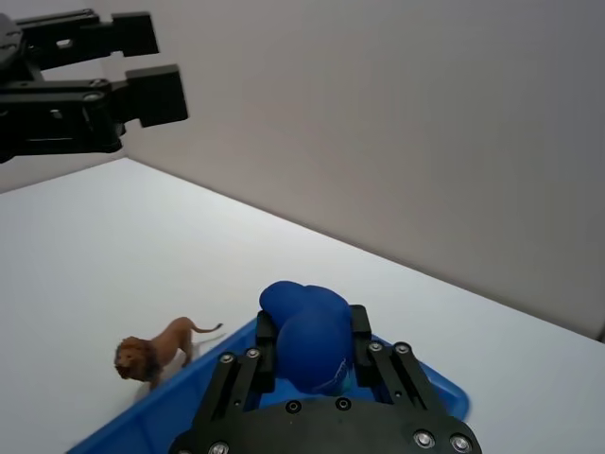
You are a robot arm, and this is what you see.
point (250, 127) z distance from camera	616 mm
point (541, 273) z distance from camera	410 mm
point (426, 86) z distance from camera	411 mm
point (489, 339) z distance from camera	398 mm
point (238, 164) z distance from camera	676 mm
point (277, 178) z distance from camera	628 mm
